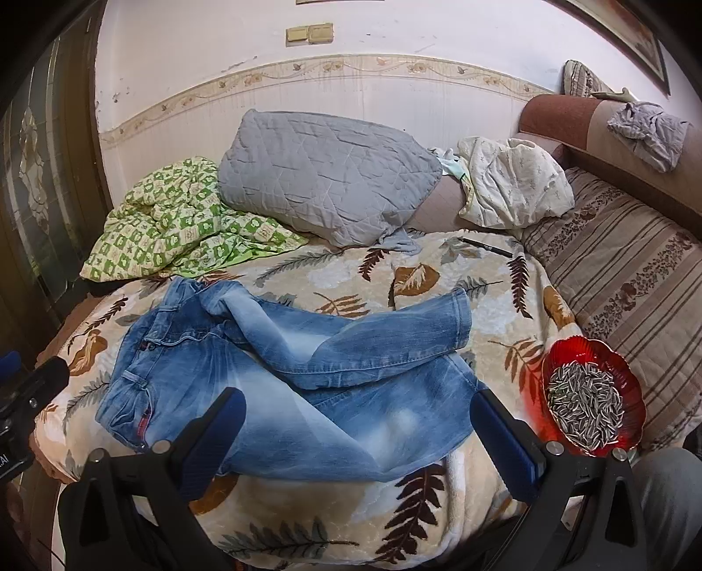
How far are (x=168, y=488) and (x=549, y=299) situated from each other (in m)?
0.574

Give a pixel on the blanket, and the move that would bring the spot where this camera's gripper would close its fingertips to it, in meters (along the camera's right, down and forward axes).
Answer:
[351,509], offset (-0.005, 0.166, 0.088)

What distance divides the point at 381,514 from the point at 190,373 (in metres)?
0.309

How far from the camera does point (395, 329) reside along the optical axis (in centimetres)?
30.7

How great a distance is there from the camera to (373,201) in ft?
1.913

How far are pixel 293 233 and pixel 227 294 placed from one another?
32.6 cm

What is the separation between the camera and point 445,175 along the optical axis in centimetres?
69.0

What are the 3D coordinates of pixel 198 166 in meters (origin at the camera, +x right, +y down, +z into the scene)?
(-0.503, -0.458, 0.668)

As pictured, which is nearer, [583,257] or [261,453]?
[261,453]

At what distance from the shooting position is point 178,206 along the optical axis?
58.2cm

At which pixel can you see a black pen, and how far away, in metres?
(485, 246), 0.642 metres

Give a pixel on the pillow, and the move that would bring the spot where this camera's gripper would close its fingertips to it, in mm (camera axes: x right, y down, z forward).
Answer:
(324,175), offset (-75, -358, 462)

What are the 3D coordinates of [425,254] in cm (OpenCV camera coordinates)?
(16.6, -12.9, 61.3)

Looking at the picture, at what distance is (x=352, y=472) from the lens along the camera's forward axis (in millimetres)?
202

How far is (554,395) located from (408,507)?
24.5cm

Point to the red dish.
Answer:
[614, 364]

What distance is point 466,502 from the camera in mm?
211

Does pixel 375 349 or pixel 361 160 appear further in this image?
pixel 361 160

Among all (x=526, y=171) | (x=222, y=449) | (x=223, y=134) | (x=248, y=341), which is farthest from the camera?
(x=223, y=134)

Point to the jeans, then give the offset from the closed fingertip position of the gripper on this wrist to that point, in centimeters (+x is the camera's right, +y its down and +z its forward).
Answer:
(281, 377), offset (-9.3, 4.8, 18.9)

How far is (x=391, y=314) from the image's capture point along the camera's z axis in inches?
12.69

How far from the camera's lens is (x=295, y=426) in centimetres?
24.9
